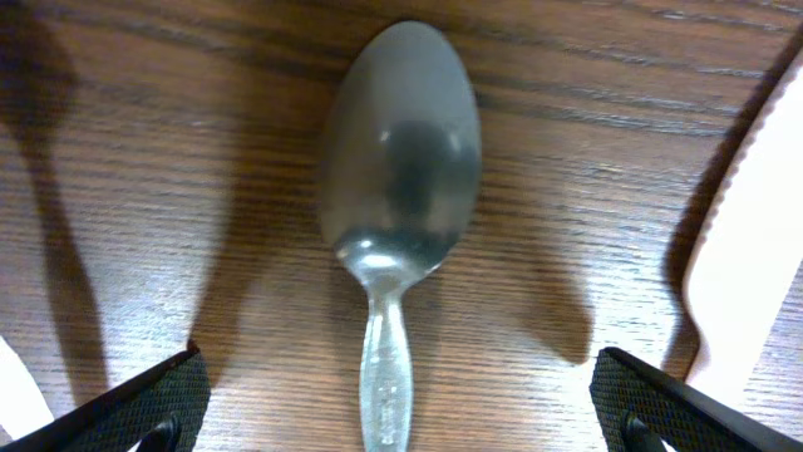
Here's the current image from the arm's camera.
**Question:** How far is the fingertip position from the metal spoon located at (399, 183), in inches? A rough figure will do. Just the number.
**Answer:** 2

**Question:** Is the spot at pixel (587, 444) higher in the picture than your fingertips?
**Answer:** no

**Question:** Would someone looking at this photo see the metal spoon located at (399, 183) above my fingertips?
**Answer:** yes

